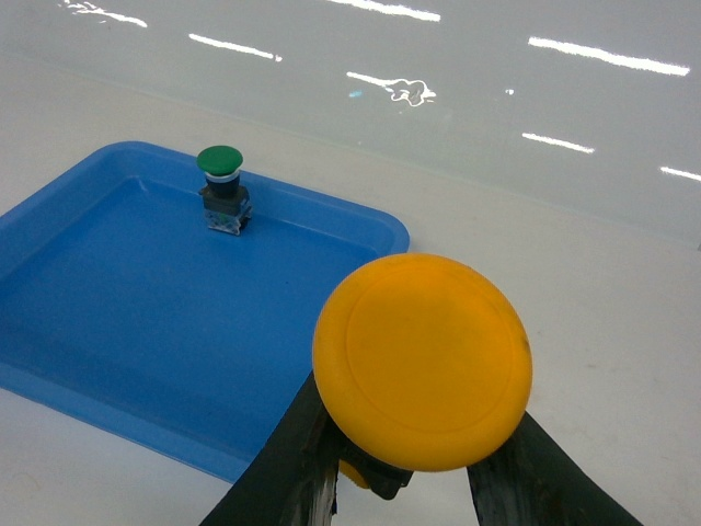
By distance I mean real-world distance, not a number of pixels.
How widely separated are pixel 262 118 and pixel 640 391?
510 millimetres

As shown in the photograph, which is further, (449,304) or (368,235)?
(368,235)

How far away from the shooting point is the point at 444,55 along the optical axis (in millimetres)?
488

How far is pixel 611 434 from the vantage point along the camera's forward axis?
0.323 meters

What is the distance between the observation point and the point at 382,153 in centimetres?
54.5

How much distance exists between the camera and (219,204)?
391 mm

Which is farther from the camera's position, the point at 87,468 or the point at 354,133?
the point at 354,133

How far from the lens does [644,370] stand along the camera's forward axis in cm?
36.3

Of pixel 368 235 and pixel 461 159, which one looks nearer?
pixel 368 235

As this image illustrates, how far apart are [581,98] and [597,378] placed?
303mm

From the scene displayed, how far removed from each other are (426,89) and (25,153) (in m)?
0.450

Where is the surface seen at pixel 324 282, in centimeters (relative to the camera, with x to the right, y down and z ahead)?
(-2.9, 0.8, 38.8)

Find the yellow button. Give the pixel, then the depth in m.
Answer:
[422, 356], 0.070 m

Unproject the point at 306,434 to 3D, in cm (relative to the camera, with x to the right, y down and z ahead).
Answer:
(-0.8, 2.5, 6.9)

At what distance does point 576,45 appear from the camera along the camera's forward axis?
454mm

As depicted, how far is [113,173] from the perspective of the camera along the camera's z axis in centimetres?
44.3

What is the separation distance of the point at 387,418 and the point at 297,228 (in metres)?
0.374

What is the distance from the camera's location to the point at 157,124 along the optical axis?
0.542 m
